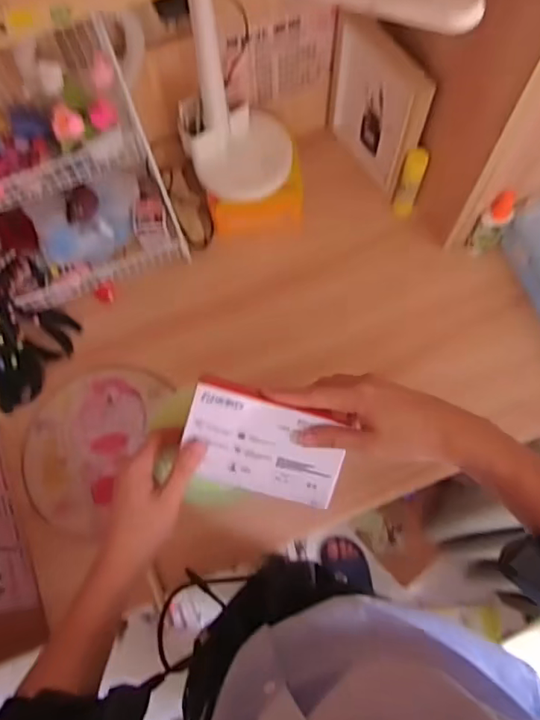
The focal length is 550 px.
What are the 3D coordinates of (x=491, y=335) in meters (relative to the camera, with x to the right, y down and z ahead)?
(0.323, -0.036, 0.807)

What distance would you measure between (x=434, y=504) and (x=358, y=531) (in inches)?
8.23

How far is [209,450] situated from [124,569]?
0.119 metres

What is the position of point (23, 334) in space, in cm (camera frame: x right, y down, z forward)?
(-35.1, -3.7, 78.6)

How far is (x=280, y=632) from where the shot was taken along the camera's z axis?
466 mm

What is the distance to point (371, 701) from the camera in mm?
366

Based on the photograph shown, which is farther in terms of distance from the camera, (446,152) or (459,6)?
(446,152)

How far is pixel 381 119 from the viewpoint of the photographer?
2.575 feet

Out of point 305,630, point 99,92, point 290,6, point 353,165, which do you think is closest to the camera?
point 305,630

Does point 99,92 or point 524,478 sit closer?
point 524,478

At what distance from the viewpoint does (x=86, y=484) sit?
75.5 cm

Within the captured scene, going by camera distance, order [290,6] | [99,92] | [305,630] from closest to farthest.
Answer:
[305,630] → [99,92] → [290,6]

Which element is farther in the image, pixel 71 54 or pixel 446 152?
pixel 446 152

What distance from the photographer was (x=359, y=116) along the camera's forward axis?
0.830 m

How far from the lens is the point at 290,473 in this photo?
495mm

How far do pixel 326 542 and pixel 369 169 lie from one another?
94.8cm

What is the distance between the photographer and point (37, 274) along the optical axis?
0.799 m

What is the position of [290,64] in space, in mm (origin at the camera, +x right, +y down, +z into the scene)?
(29, -413, 773)

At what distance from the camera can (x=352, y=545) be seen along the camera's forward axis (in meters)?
1.435

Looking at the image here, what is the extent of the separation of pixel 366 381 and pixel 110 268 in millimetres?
478

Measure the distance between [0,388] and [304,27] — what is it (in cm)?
63.9

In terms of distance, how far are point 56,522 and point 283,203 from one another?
0.547m

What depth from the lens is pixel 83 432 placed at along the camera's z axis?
30.40 inches
